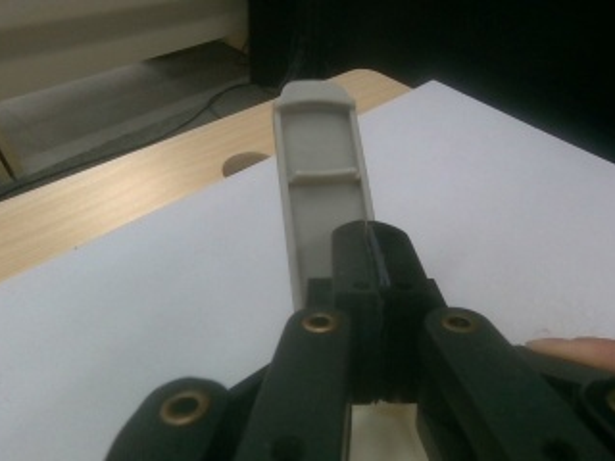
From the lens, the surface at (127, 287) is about 25 centimeters away.
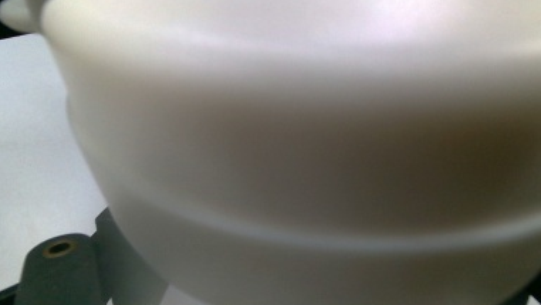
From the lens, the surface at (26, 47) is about 31 centimeters away.
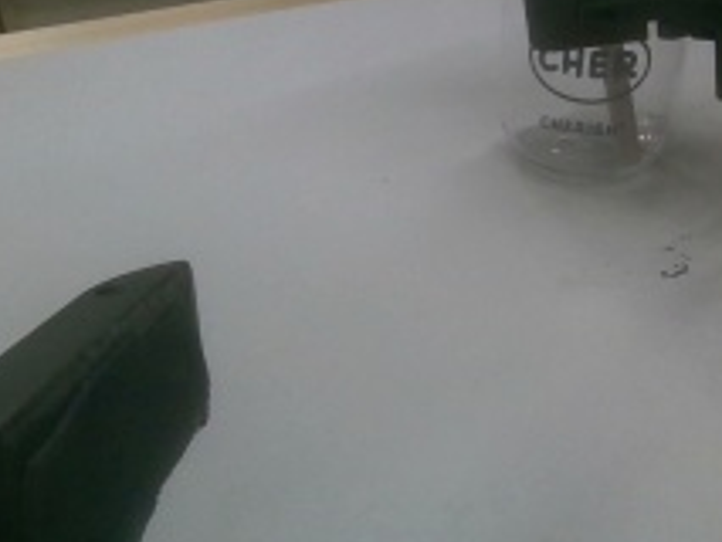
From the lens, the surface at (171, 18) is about 50 centimeters away.
